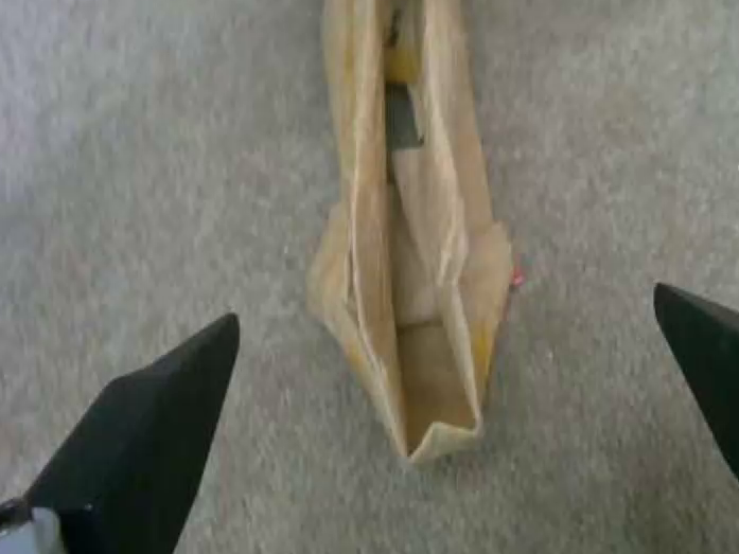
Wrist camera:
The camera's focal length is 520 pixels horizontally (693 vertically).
(1) camera to the surface at (22, 21) distance pls
[m] Leave out the unit.
Solution: 0.272
(2) What's the as-the-crow-flies distance from the surface at (494, 534) to the surface at (339, 89) (m)? Leave out the unit.
Solution: 0.139
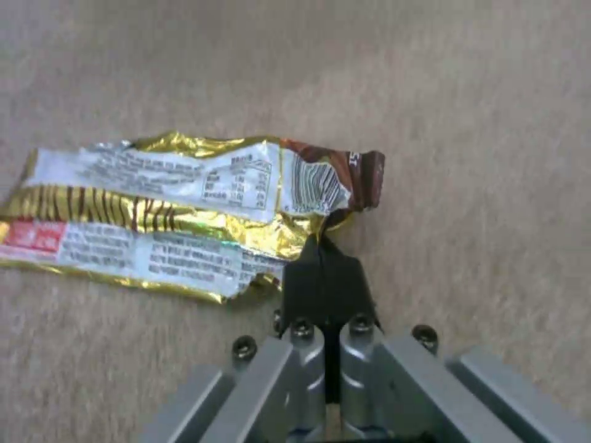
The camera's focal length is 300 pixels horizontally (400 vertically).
(3) camera to the surface at (13, 229) distance pls
[m] Leave out the unit.
Solution: 0.146
(4) What's the as-the-crow-flies distance from the surface at (146, 337) to the surface at (492, 223) (m)? Leave out the unit.
Solution: 0.165
